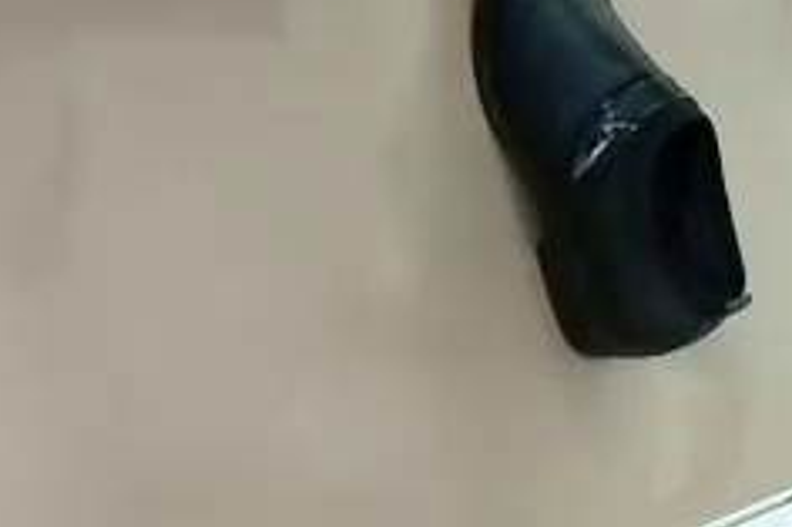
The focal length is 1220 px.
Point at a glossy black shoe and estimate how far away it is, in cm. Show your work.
Position in the image: (609, 149)
Opposite edges: (506, 153), (683, 91)
Size in pixels = √((683 - 506)² + (153 - 91)²) = 188 px
Physical size ≈ 10.3 cm
Distance from the camera = focal length · physical size / size in pixels = 1220 · 10.3 / 188 = 66.8 cm
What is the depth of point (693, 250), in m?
0.655
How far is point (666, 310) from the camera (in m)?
0.631
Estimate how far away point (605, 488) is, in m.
0.684
